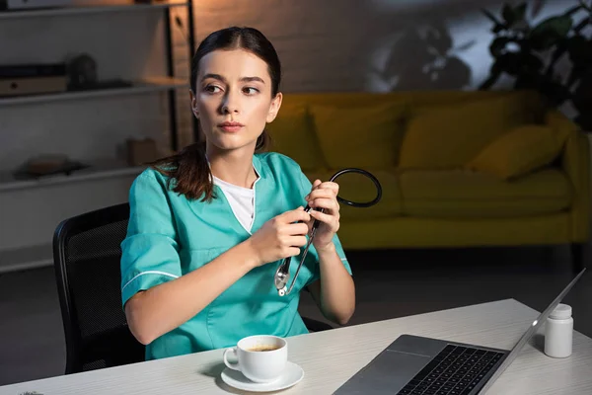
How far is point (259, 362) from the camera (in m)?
1.38
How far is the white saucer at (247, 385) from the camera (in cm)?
139.6
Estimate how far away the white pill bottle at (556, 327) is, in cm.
149.7
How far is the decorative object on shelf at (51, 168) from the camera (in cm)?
443.8
